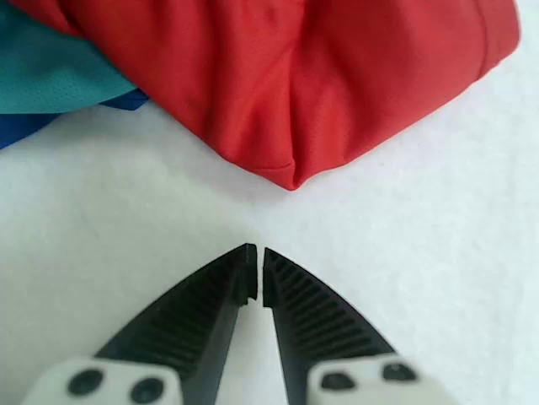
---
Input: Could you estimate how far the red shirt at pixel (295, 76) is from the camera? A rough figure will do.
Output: approximately 13 cm
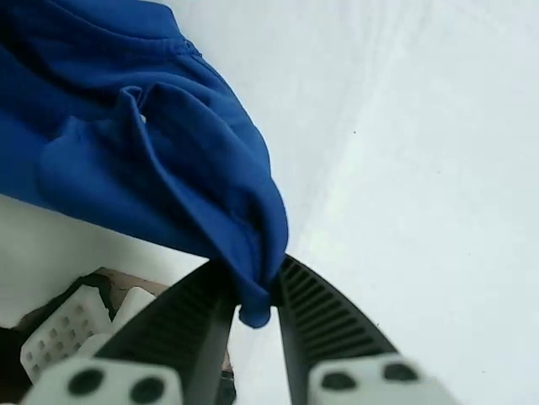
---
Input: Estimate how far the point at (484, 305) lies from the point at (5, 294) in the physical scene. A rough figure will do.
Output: approximately 29 cm
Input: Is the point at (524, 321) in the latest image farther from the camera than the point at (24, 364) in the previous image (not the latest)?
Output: yes
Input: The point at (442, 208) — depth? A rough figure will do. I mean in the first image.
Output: approximately 14 cm
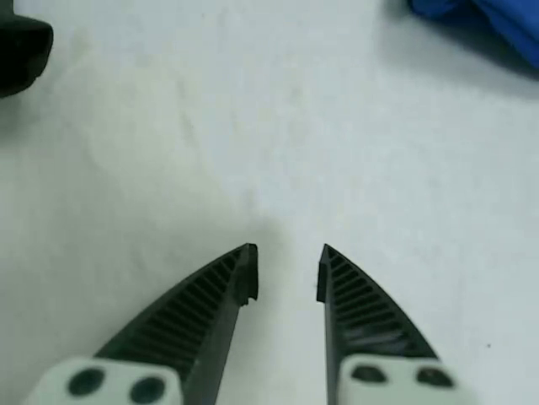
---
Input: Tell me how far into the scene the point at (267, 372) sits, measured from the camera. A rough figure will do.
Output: approximately 14 cm
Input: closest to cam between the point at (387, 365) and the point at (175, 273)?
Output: the point at (387, 365)
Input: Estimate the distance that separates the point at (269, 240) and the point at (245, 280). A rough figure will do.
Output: approximately 3 cm
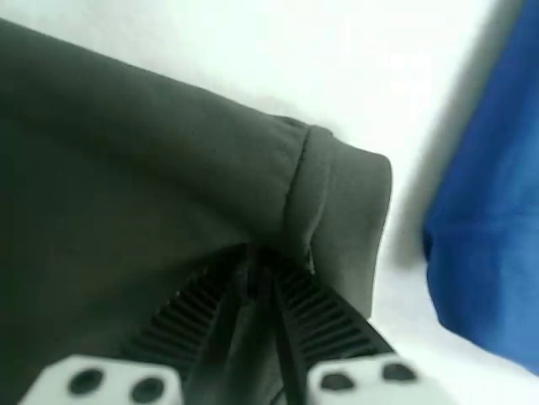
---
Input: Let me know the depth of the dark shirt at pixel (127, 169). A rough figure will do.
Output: approximately 12 cm
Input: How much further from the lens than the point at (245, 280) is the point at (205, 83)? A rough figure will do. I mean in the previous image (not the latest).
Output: approximately 4 cm
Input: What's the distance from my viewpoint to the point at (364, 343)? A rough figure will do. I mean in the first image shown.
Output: approximately 9 cm
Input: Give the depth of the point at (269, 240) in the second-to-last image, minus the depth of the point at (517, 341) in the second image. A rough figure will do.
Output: -11 cm
